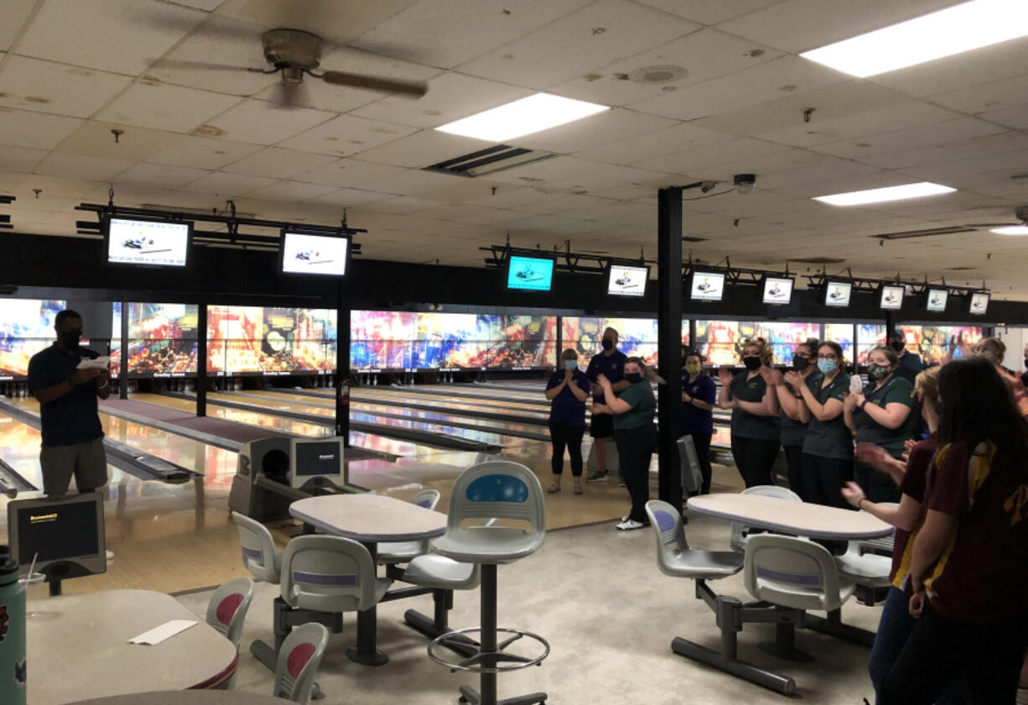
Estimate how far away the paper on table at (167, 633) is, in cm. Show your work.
Edges: (128, 641), (197, 622)
Actual span: about 17.9 cm
Span in the image = sqrt((197 - 128)^2 + (641 - 622)^2) = 72 px
Focal length: about 840 px
Depth = focal length * actual span / span in the image = 840 * 17.9 / 72 = 208.8 cm
